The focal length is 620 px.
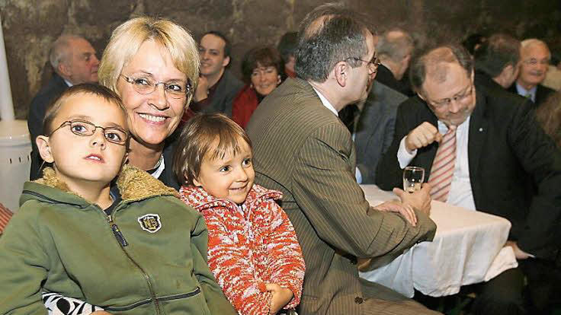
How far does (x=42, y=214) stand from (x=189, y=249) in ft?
1.41

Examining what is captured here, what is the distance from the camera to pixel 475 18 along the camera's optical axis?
8.62m

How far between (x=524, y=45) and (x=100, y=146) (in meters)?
5.55

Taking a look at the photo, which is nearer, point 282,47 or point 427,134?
point 427,134

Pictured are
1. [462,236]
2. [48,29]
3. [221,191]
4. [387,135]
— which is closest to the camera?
[221,191]

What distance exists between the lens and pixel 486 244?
9.77 feet

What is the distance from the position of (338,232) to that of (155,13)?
462 cm

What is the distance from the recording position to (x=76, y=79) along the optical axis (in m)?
5.52

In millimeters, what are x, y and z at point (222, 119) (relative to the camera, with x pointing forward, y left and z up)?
(2209, 204, 134)

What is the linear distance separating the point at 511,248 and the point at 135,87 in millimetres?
2112

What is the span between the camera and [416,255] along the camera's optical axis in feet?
9.25

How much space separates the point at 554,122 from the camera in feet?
11.5

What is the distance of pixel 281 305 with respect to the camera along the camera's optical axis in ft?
6.61

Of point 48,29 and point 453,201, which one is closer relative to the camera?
point 453,201

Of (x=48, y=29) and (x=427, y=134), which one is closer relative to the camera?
(x=427, y=134)

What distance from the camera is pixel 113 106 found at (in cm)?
185

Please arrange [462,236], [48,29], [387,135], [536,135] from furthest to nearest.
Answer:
[48,29]
[387,135]
[536,135]
[462,236]

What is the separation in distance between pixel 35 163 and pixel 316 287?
117cm

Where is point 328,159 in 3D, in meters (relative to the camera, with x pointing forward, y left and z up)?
(2.27, -0.18, -0.01)

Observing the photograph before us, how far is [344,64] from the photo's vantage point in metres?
2.65

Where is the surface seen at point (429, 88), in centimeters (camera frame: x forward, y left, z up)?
(351, -84, 39)

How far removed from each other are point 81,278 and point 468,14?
25.9 feet

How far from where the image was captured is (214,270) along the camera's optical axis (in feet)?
6.53
